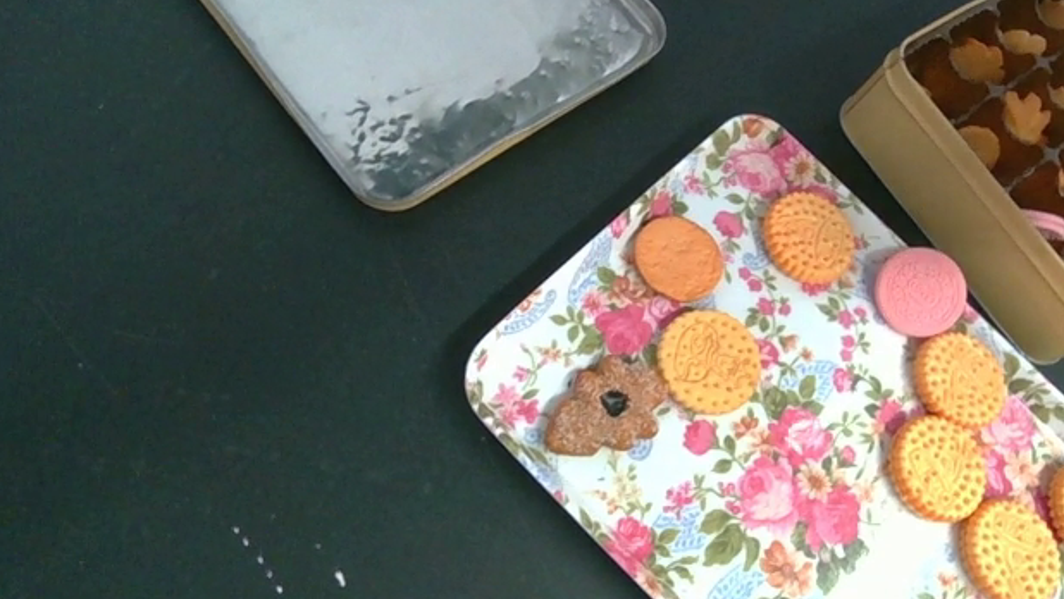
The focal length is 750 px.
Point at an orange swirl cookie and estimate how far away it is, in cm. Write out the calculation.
Position in the image: (706, 345)
Edge pixels: (658, 362), (760, 362)
Apparent size = 760 - 658 = 102 px
True size ≈ 4.8 cm
Distance = focal length · true size / apparent size = 750 · 4.8 / 102 = 35.3 cm
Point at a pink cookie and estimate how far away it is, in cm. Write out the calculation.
Position in the image: (920, 279)
Edge pixels: (875, 292), (966, 292)
Apparent size = 966 - 875 = 91 px
True size ≈ 4.6 cm
Distance = focal length · true size / apparent size = 750 · 4.6 / 91 = 37.9 cm
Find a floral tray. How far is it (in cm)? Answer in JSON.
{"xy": [748, 517], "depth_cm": 31.8}
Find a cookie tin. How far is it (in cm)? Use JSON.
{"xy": [417, 0], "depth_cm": 36.7}
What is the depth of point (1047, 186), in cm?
38.3
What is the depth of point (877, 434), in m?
0.349
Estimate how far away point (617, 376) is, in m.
0.317
